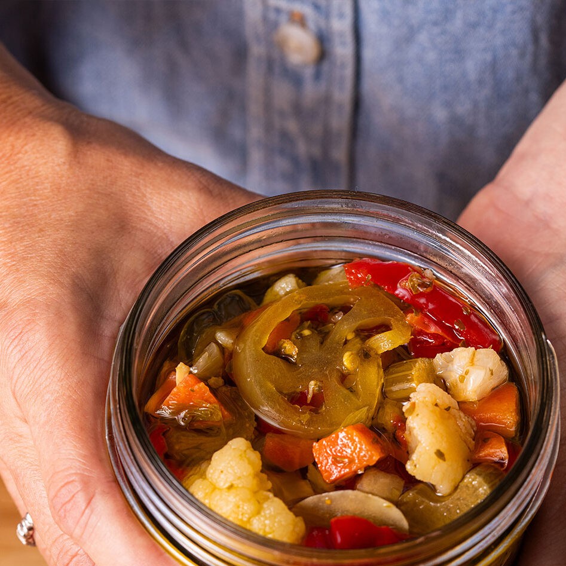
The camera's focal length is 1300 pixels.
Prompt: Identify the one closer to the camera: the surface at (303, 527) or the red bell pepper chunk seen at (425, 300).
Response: The surface at (303, 527).

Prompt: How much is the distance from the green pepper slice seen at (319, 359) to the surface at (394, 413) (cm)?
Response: About 2.1 centimetres.

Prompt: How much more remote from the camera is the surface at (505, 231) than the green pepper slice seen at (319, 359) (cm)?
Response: 6.5 centimetres, approximately.

